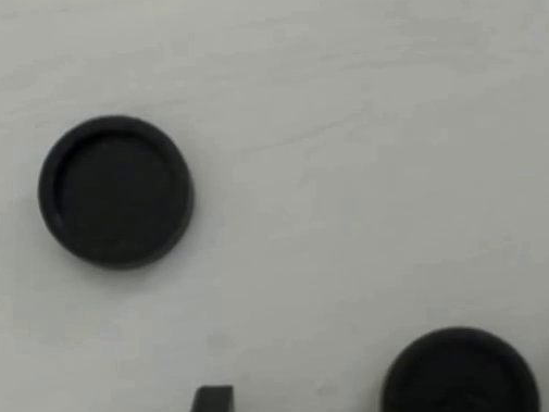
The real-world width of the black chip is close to 31 mm.
